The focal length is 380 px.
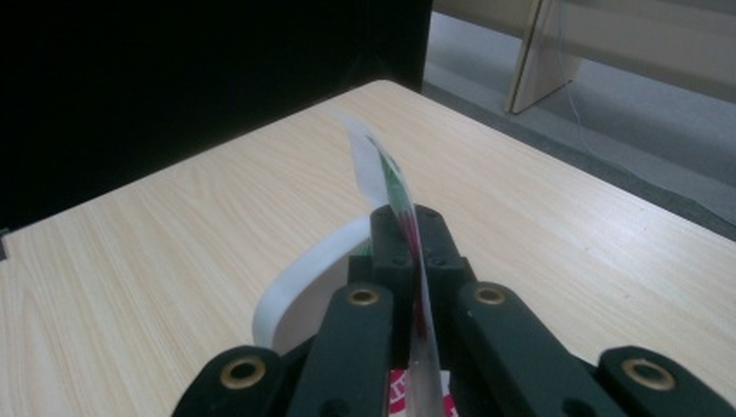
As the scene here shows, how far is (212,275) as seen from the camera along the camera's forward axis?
0.345m

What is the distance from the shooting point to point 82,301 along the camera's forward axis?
0.327 meters

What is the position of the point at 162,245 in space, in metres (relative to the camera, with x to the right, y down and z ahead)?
(-0.203, 0.037, 0.371)

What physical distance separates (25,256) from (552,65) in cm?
205.2

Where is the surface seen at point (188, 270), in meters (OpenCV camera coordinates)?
(-0.167, 0.057, 0.350)

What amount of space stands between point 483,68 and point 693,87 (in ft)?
3.665

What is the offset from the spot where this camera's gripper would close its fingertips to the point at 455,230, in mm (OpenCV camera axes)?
(81, 15, 271)

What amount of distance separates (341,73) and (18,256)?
106.2 cm

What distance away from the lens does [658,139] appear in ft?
5.664

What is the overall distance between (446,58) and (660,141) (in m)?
1.258

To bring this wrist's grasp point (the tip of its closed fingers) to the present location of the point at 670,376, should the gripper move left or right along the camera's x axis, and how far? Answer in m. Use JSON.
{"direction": "right", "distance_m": 0.035}

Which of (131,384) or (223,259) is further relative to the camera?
(223,259)

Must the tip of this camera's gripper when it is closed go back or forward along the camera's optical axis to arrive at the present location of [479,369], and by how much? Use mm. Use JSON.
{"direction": "back", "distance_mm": 53}

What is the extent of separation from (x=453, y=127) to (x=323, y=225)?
0.249 m

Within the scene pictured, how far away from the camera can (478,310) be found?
65 millimetres

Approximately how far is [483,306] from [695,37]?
67.93 inches

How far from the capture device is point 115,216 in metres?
0.402

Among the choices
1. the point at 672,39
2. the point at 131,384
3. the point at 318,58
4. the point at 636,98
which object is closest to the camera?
the point at 131,384

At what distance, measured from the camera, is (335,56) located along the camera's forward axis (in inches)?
48.01

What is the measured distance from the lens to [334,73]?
4.078 feet

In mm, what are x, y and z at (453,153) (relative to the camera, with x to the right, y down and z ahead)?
(109, -69, 479)

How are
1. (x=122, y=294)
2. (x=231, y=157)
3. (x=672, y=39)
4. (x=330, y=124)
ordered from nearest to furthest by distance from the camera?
(x=122, y=294), (x=231, y=157), (x=330, y=124), (x=672, y=39)

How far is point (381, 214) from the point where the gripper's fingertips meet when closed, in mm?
9

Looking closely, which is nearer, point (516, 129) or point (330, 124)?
point (330, 124)

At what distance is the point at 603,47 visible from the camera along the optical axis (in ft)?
4.861

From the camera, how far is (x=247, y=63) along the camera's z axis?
1.004 meters

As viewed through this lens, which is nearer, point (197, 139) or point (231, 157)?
point (231, 157)
